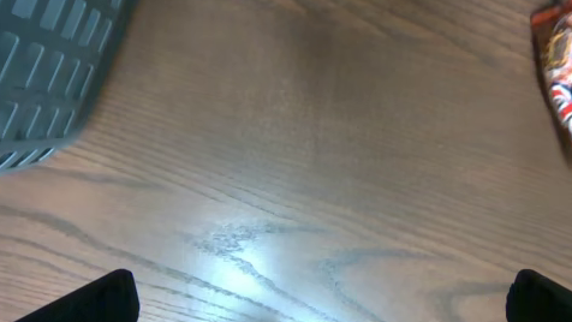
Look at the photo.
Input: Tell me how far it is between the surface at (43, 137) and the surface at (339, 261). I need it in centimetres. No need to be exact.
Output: 25 centimetres
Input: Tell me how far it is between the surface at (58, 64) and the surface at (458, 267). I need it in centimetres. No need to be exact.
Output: 36 centimetres
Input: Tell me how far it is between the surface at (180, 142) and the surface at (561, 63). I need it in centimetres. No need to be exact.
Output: 33 centimetres
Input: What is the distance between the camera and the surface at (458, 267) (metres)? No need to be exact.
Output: Around 0.35 metres.
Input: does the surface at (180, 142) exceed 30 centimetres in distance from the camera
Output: Yep.
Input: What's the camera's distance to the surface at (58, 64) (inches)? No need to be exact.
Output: I'd estimate 10 inches.
